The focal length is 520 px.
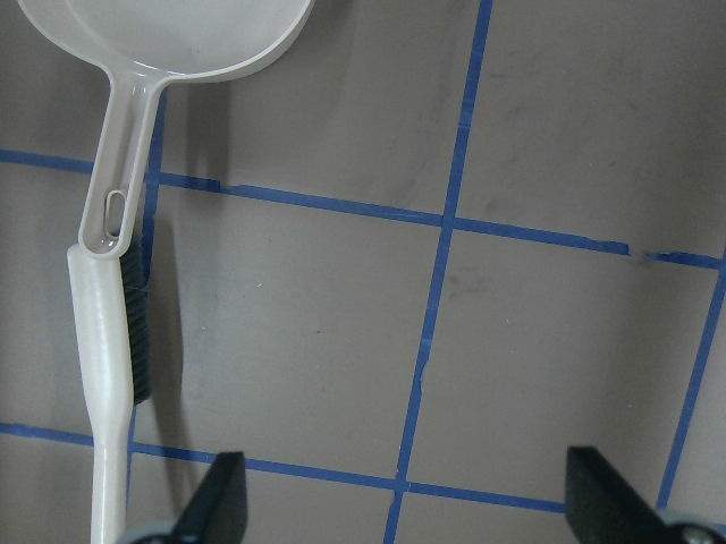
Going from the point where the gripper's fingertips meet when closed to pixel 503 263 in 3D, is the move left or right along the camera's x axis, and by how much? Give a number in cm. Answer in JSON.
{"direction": "right", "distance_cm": 10.1}

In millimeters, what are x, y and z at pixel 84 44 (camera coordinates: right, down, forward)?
(-203, -159, 371)

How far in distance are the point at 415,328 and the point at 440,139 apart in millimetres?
158

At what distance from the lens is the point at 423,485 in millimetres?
469

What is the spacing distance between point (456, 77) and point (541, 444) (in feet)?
1.058

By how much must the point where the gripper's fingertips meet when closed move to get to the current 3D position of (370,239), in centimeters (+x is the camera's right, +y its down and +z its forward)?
(-1.0, -8.4, 27.7)

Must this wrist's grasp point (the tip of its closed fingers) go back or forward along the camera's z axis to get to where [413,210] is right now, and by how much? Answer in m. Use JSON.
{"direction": "forward", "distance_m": 0.273}

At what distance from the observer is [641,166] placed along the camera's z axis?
16.81 inches

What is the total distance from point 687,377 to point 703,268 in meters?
0.097

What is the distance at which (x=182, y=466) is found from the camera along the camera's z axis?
0.466 meters

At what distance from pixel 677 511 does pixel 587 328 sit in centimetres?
19.7

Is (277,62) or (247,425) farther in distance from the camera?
(247,425)

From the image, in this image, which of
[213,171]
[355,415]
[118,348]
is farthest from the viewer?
[355,415]

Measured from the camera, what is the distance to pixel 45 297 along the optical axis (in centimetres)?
44.4

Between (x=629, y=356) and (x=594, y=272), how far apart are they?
3.18 inches

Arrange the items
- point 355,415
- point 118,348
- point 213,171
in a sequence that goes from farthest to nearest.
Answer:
point 355,415 → point 213,171 → point 118,348

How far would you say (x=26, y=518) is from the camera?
1.553 feet

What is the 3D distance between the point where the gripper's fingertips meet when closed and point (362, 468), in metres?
0.330

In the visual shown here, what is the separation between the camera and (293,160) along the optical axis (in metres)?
0.426

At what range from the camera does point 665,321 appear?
1.465 ft

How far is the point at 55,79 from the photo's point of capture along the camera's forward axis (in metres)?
0.415

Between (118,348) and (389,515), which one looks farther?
(389,515)

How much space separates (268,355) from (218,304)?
0.200ft

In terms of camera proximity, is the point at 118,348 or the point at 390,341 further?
the point at 390,341

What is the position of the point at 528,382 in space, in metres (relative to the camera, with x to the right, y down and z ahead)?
(0.137, 0.099, 0.455)

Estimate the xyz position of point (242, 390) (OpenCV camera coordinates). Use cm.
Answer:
(-11.1, 10.6, 45.6)

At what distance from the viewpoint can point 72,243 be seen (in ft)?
1.432
